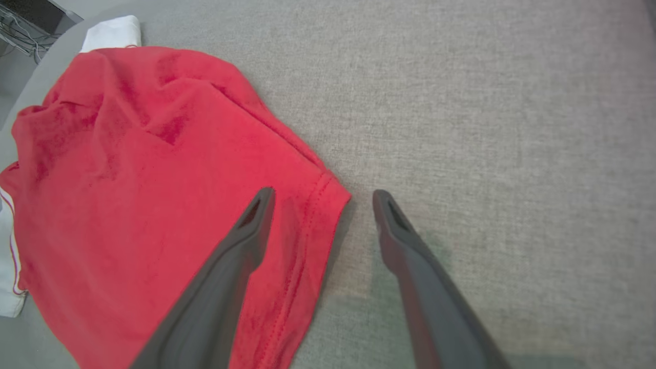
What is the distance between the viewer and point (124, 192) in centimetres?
19.3

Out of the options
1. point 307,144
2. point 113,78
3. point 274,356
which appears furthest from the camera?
point 113,78

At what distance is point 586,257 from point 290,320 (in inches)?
5.37

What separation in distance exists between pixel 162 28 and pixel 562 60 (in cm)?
35.6

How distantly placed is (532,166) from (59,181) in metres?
0.363

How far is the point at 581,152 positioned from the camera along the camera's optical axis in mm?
110

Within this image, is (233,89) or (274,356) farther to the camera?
(233,89)

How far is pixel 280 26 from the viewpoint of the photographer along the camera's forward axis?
0.664 feet

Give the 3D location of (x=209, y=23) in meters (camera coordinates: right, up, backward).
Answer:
(-0.114, 0.153, -0.241)

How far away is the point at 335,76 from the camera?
16.6cm

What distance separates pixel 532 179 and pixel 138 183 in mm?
252

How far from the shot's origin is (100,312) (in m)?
0.169

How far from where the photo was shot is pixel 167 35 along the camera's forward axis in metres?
0.264

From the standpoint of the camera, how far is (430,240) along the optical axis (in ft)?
0.394

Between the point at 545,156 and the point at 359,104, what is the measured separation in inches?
3.84

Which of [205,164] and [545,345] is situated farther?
[205,164]

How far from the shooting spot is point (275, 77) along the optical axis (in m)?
0.183

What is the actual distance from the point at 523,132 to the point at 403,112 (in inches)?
2.31

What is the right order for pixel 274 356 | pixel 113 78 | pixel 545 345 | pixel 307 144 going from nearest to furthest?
pixel 545 345
pixel 274 356
pixel 307 144
pixel 113 78

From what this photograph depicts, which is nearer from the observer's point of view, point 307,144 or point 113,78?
point 307,144

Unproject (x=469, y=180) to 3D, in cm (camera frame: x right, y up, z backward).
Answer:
(7.0, 0.0, -12.2)

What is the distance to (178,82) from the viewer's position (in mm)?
180

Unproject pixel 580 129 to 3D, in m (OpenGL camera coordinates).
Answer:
(0.119, 0.024, -0.113)
